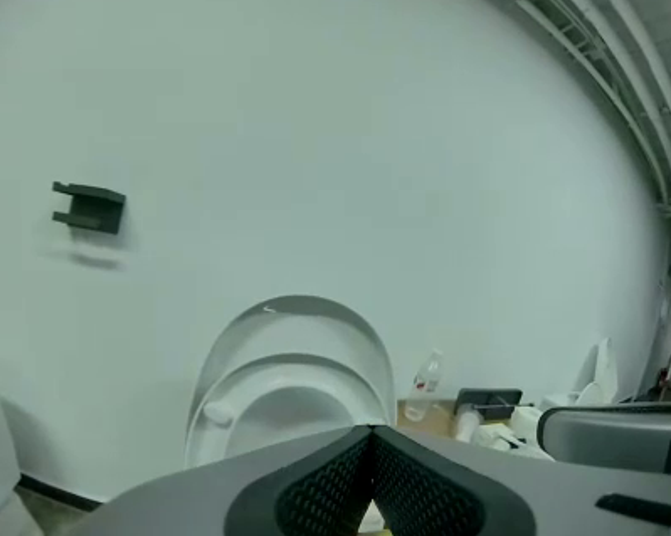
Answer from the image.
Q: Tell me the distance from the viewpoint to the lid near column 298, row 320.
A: 43.4 cm.
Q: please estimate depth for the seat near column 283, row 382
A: 34.5 cm.
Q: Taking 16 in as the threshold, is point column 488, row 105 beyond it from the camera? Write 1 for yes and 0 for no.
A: 1
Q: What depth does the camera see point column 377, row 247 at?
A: 69.6 cm.
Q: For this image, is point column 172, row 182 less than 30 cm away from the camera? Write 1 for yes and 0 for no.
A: 0
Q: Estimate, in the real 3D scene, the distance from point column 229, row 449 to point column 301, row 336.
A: 24.1 cm.
